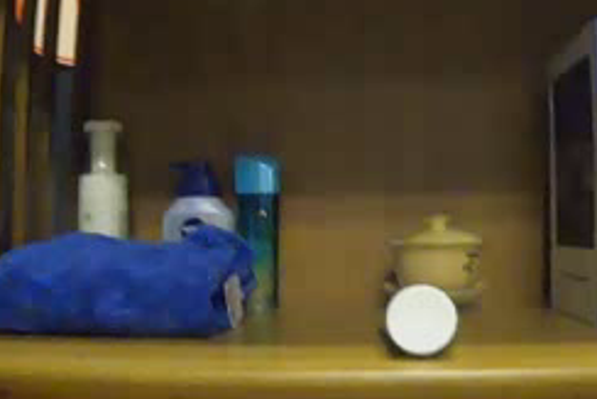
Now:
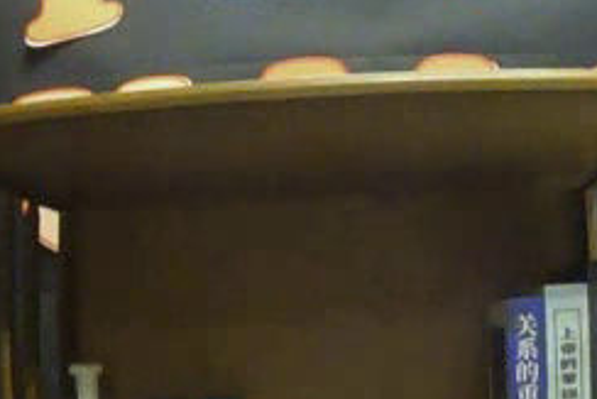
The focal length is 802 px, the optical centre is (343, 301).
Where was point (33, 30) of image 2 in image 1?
out of view
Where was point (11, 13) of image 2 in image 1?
out of view
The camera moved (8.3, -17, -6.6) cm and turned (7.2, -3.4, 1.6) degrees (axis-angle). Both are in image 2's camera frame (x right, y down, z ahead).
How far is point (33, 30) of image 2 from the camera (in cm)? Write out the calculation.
Same point in image 1: out of view, so can't triangulate
Depth by eye ~ 145.1 cm
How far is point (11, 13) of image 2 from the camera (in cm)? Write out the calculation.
Same point in image 1: out of view, so can't triangulate
Depth by eye ~ 145.6 cm
